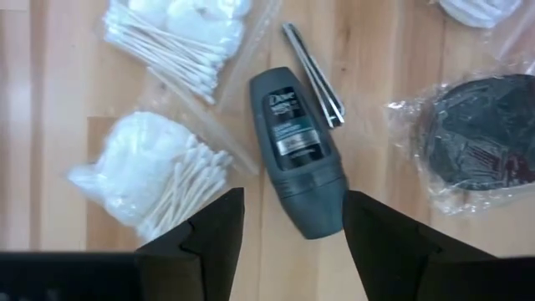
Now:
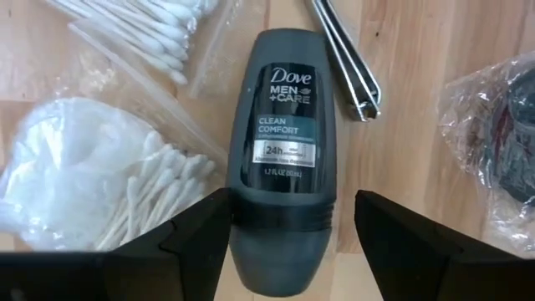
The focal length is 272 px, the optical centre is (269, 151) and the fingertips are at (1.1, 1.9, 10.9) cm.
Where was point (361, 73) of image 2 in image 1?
[330, 96]
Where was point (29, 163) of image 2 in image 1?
[117, 150]
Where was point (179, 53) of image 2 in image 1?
[210, 83]
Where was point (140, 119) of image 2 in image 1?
[185, 126]
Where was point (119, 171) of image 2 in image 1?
[170, 158]
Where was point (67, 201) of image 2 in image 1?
[137, 176]
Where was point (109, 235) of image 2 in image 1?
[158, 206]
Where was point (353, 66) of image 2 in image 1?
[325, 92]
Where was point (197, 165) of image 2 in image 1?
[221, 158]
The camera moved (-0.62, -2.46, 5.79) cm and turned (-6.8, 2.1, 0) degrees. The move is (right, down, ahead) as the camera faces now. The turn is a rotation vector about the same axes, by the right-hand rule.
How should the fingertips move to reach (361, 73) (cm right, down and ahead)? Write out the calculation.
Match in image 1: (330, 96)
Lens distortion: small
With the camera's turn undone = (330, 96) rotated by (6.8, -2.1, 0) degrees = (321, 62)
Parallax in x = 321 − 361 = -40 px
Pixels from centre = 321 − 269 = 52 px
Depth = (focal length × move right − pixels from centre × move ahead) ÷ parallax = (272 × (-0.62) − 52 × 5.79) ÷ (-40) = (-168.64 − 301.08) ÷ (-40) = -469.72 ÷ (-40) = 11.7 cm
Right of the camera = (x − centre x) × depth ÷ focal length = (361 − 269) × 11.7 ÷ 272 = 4.0 cm
Down from the camera = (y − centre y) × depth ÷ focal length = (73 − 151) × 11.7 ÷ 272 = -3.4 cm
Offset = (right, down, depth) − fingertips = (4.0, -3.4, 11.7) − (1.1, 1.9, 10.9) = (2.9, -5.3, 0.8) cm
Is that point where the fingertips would close? no
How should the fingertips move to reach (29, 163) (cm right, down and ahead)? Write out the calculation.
Match in image 1: (117, 150)
Lens distortion: small
With the camera's turn undone = (117, 150) rotated by (6.8, -2.1, 0) degrees = (102, 117)
Parallax in x = 102 − 29 = 73 px
Pixels from centre = 102 − 269 = -167 px
Depth = (focal length × move right − pixels from centre × move ahead) ÷ parallax = (272 × (-0.62) − (-167) × 5.79) ÷ 73 = (-168.64 − (-966.93)) ÷ 73 = 798.29 ÷ 73 = 10.9 cm
Right of the camera = (x − centre x) × depth ÷ focal length = (29 − 269) × 10.9 ÷ 272 = -9.6 cm
Down from the camera = (y − centre y) × depth ÷ focal length = (163 − 151) × 10.9 ÷ 272 = 0.5 cm
Offset = (right, down, depth) − fingertips = (-9.6, 0.5, 10.9) − (1.1, 1.9, 10.9) = (-10.7, -1.4, 0.0) cm
Is that point where the fingertips would close? no
